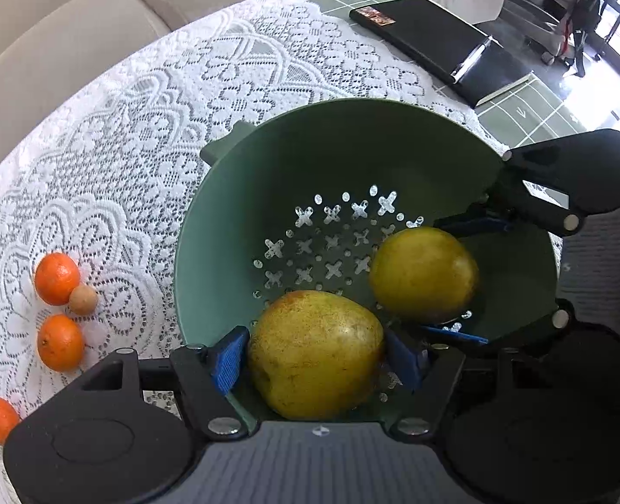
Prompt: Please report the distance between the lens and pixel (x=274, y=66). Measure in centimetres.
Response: Maybe 30.0 cm.

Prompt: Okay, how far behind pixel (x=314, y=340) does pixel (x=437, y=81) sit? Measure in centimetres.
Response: It's 17.3 cm farther away.

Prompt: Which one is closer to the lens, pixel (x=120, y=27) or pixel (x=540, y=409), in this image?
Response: Pixel (x=540, y=409) sits closer.

